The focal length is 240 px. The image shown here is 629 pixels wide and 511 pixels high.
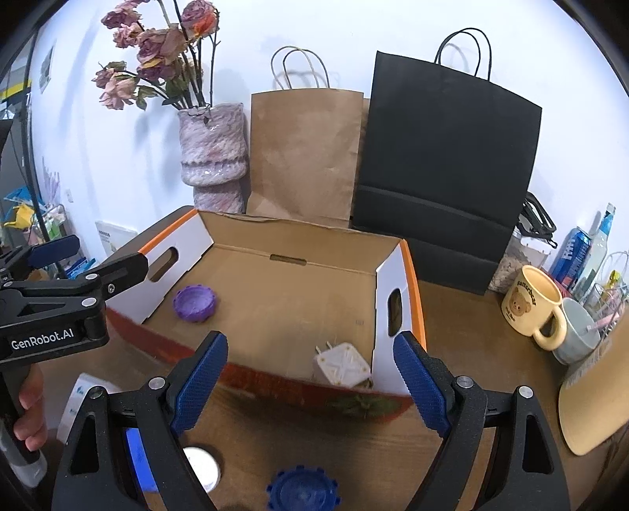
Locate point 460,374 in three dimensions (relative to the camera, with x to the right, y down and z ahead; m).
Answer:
(0.171, 0.123, 0.218)

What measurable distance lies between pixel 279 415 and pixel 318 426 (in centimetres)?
3.5

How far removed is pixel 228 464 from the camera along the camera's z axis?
140mm

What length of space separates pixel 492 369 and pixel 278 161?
44.6 centimetres

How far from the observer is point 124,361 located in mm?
198

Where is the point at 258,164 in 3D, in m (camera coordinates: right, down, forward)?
(-0.096, -0.186, 0.404)

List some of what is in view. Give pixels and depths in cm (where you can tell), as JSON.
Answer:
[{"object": "purple toothed cap", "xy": [195, 303], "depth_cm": 25.6}, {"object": "yellow bear mug", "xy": [531, 305]}, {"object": "white plug adapter", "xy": [341, 364], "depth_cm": 19.7}, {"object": "grey cup", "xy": [578, 334]}, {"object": "open cardboard box", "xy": [409, 299], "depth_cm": 22.6}, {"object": "blue toothed cap", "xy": [303, 491]}]

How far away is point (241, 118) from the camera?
1.163 ft

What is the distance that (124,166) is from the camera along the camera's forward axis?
22.28 inches

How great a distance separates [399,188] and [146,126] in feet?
2.160

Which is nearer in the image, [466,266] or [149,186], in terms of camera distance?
[466,266]

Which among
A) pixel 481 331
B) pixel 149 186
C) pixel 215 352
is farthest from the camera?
pixel 149 186

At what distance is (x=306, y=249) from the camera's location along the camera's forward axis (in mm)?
354

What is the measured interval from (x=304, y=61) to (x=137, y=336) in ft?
1.561

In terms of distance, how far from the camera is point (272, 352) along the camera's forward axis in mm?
238

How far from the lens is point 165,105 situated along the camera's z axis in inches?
16.62

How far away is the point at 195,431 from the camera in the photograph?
0.159 meters

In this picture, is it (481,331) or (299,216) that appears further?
(299,216)
